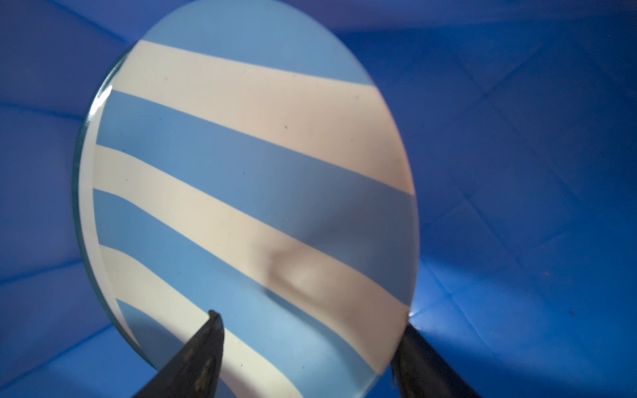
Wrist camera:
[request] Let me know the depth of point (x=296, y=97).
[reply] Approx. 3.6 in.
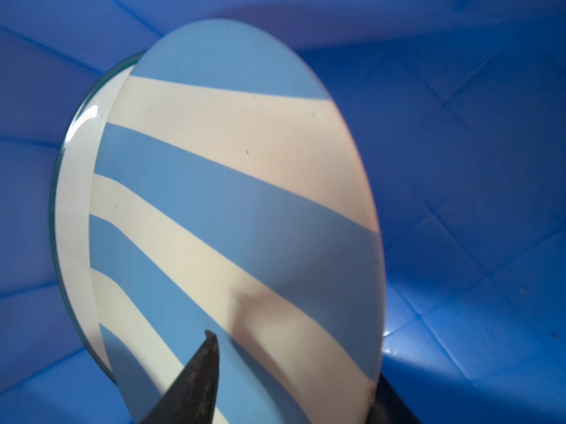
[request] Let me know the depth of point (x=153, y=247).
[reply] Approx. 5.0 in.
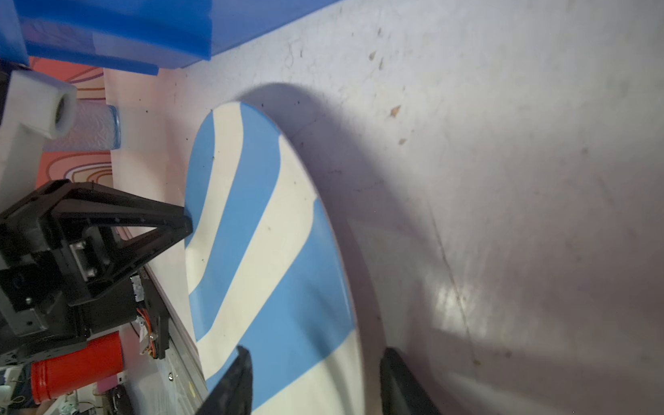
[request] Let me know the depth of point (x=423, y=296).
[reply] Approx. 3.4 in.
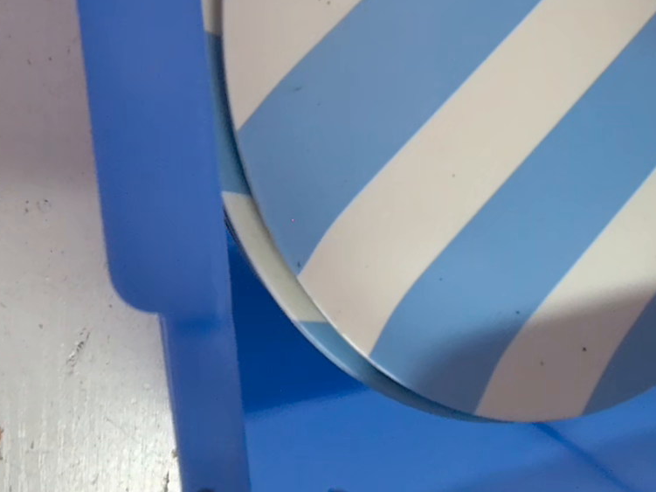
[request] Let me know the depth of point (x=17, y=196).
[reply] Approx. 6.7 in.
